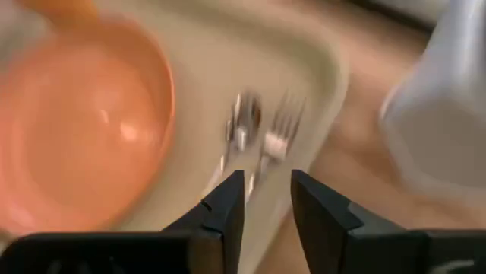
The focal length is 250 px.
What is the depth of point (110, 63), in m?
0.320
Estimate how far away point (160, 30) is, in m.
0.339
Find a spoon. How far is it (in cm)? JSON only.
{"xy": [244, 122], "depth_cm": 27.4}
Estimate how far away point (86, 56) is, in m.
0.326
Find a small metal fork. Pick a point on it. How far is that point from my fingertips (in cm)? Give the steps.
Where the fingertips would meet: at (271, 180), depth ≈ 10.9 cm
Small metal fork: at (281, 134), depth ≈ 26.2 cm
Forward = object depth - fingertip depth = 26.2 - 10.9 = 15.3 cm
Right of the fingertips ≈ 2.5 cm
Down from the fingertips ≈ -2.3 cm
Straight-line distance = sqrt(forward^2 + right^2 + down^2) = sqrt(15.3^2 + 2.5^2 + (-2.3)^2) = 15.7 cm
